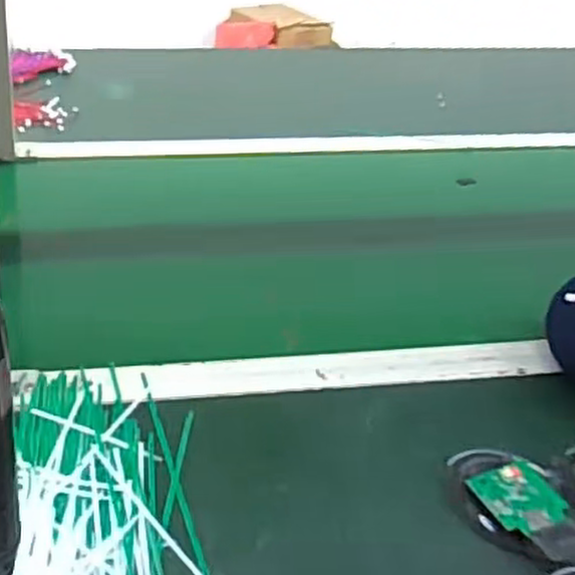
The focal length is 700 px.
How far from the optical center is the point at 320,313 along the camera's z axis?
3.726 ft

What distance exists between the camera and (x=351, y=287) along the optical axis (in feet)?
3.651

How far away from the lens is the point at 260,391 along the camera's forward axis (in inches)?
25.65

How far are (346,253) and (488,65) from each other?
511 mm

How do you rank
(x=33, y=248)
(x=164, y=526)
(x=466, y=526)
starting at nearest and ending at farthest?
(x=164, y=526)
(x=466, y=526)
(x=33, y=248)

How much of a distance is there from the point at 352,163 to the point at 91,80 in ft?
1.482

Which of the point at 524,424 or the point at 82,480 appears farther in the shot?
the point at 524,424

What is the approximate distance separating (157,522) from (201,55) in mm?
976

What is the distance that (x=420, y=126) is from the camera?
3.966 ft

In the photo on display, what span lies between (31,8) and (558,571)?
2.469 metres

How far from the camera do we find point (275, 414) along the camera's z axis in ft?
2.061

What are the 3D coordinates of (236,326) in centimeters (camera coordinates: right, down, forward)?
(-8.9, 5.9, 114.1)

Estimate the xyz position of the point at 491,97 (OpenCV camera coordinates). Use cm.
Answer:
(34.3, -33.9, 130.0)

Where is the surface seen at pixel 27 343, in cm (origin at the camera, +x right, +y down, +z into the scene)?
(-40.6, 8.7, 105.1)

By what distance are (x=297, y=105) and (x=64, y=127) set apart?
0.397m

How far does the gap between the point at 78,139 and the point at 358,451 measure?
625 millimetres

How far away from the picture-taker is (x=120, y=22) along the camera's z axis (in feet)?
8.438

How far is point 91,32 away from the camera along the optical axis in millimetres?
2530

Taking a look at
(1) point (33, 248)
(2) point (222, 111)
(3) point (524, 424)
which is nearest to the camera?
(3) point (524, 424)

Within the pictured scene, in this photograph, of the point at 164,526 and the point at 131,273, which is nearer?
the point at 164,526

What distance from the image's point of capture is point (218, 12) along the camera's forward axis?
2.656m

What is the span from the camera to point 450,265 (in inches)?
42.50

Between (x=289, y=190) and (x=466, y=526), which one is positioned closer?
(x=466, y=526)
